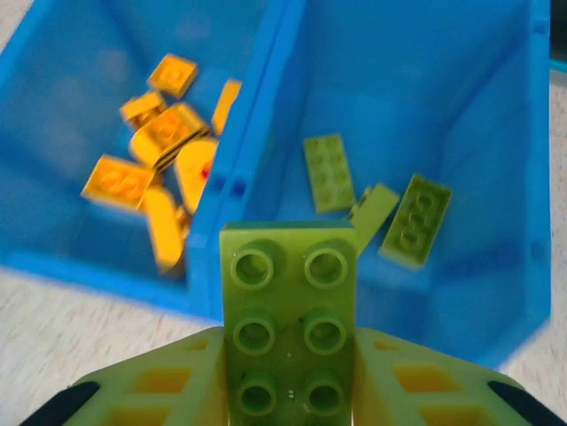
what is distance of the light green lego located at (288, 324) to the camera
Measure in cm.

About 8.0 cm.

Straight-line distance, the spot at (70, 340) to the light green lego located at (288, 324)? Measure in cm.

~24.9 cm

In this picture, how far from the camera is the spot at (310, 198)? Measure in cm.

28.3 cm from the camera.

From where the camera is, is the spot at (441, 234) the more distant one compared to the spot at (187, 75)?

No

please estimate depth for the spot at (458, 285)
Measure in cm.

Close to 21.5 cm.

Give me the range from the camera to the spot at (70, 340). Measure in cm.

It's roughly 25.7 cm from the lens.

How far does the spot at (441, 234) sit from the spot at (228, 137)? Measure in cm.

Looks like 17.3 cm.

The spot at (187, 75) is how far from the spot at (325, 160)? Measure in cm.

Straight line: 14.7 cm.

